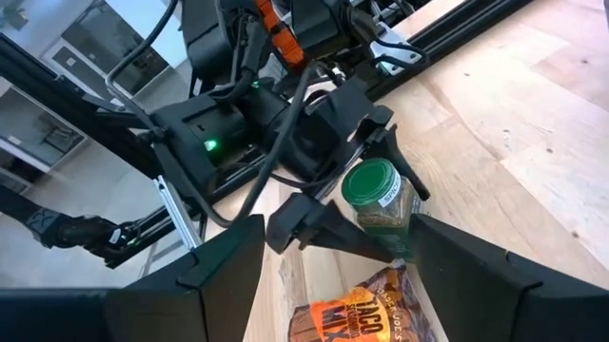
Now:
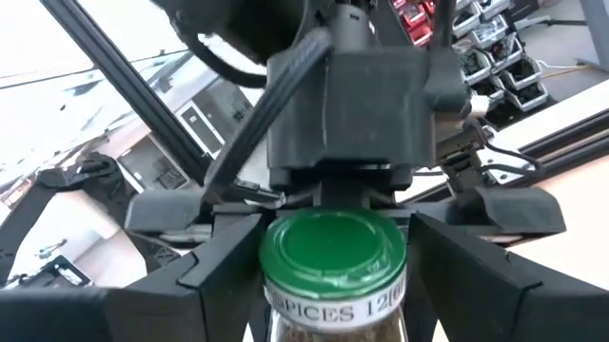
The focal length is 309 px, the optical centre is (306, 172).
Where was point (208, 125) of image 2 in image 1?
[94, 68]
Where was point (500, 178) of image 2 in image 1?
[391, 69]
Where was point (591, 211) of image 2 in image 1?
[464, 88]
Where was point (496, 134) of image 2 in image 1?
[389, 29]
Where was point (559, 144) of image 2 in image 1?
[440, 31]
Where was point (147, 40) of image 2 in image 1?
out of view
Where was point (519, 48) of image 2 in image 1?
out of view
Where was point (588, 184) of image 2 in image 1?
[463, 65]
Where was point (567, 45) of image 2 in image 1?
out of view
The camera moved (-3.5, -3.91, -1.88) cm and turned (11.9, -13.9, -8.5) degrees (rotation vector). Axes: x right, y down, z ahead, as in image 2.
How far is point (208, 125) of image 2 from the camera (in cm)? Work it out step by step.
Match in image 1: (94, 68)
Lens distortion: small
Without the rotation = (94, 68) rotated by (-11.9, 13.9, 8.5) degrees = (207, 123)
Disparity in y = 123 - 125 = -2 px, too small to triangulate
Estimated depth ≈ 506.0 cm
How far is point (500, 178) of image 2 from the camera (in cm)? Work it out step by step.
Match in image 1: (391, 69)
Lens distortion: small
Without the rotation = (391, 69) rotated by (-11.9, 13.9, 8.5) degrees = (484, 150)
Disparity in y = 150 - 178 = -28 px
Pixels from centre = 150 - 172 = -22 px
Depth = (focal length · move down - pixels from centre · move ahead) / disparity = (309 · (-3.91) - (-22) · (-1.88)) / (-28) = (-1208.19 - 41.36) / (-28) = -1249.55 / (-28) = 44.6 cm
